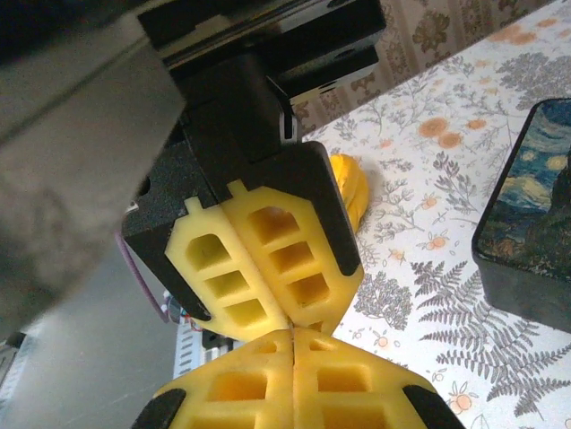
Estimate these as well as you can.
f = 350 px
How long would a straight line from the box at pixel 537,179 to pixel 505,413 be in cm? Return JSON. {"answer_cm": 17.8}
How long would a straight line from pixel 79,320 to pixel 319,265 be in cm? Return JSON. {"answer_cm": 66.6}
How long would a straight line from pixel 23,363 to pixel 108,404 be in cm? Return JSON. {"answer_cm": 28.1}
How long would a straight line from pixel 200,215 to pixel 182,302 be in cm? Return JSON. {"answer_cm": 3.0}
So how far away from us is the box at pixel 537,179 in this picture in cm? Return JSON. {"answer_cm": 26.7}
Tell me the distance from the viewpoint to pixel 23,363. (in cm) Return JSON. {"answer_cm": 61.7}
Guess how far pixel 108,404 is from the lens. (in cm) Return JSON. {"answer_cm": 45.6}
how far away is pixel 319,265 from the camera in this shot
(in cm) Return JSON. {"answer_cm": 9.4}
